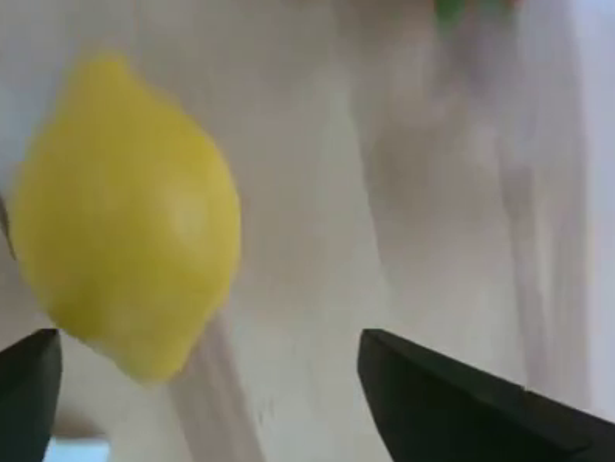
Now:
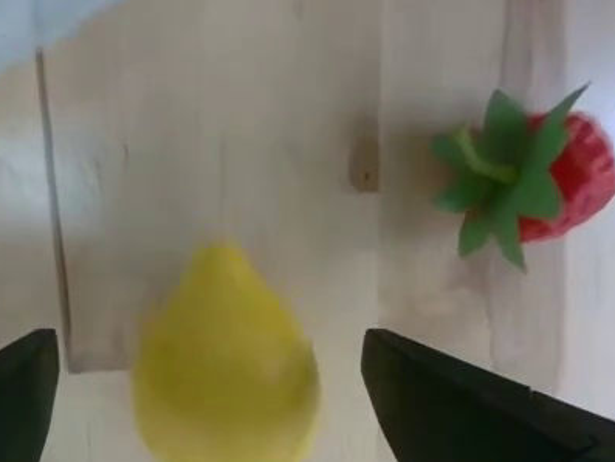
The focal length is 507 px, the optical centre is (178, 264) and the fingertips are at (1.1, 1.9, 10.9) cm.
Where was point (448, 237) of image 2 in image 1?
[424, 25]
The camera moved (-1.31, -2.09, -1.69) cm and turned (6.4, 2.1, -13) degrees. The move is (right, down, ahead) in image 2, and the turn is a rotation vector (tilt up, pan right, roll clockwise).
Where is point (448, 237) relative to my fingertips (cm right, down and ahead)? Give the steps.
In image 1: (424, 25)
Lens distortion: small
Corrected for the turn = (424, 25) rotated by (-6.4, -2.1, 13) degrees = (431, 149)
Parallax in y = 149 - 237 = -88 px
Pixels from centre = 149 - 264 = -115 px
Depth = (focal length × move down - pixels from centre × move ahead) / parallax = (507 × (-2.09) - (-115) × (-1.69)) / (-88) = (-1059.63 - 194.35) / (-88) = -1253.98 / (-88) = 14.2 cm
Right of the camera = (x - centre x) × depth / focal length = (448 - 178) × 14.2 / 507 = 7.6 cm
Down from the camera = (y - centre y) × depth / focal length = (237 - 264) × 14.2 / 507 = -0.8 cm
Offset = (right, down, depth) - fingertips = (7.6, -0.8, 14.2) - (1.1, 1.9, 10.9) = (6.5, -2.7, 3.3) cm
Between the fingers? no
